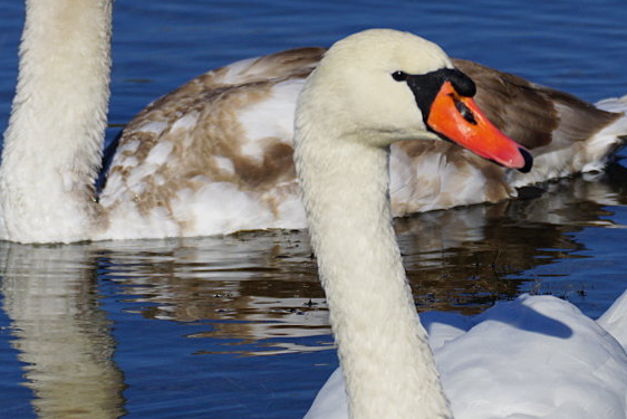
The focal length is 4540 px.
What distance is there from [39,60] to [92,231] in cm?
94

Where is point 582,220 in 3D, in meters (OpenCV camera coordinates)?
(1.32, 0.05, 22.30)

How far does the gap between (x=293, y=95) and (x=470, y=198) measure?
1.36 metres

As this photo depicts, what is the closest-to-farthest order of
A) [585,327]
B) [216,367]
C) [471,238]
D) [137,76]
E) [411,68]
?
1. [411,68]
2. [585,327]
3. [216,367]
4. [471,238]
5. [137,76]

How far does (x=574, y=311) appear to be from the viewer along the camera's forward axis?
1534 cm

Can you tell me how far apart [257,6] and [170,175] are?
24.2 ft

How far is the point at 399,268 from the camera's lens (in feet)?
44.0

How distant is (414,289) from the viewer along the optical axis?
785 inches

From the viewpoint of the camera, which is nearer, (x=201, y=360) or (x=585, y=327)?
(x=585, y=327)

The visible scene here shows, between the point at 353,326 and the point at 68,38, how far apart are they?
9432 mm

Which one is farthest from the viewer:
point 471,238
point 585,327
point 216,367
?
point 471,238

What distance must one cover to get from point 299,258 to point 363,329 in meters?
8.19

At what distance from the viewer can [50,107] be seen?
22474 millimetres

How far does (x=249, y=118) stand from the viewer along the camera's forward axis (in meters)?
22.4

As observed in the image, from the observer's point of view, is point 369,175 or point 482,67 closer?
point 369,175

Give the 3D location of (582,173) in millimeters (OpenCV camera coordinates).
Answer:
(1434, -190, 24135)

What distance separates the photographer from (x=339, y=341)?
13381 mm

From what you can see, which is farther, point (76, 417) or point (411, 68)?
point (76, 417)

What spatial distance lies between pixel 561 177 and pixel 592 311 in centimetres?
498

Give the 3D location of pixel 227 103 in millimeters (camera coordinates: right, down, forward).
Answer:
(-427, -524, 22444)

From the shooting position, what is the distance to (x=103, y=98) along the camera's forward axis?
74.7 ft

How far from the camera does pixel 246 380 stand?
1748 centimetres

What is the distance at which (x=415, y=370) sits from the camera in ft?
43.1
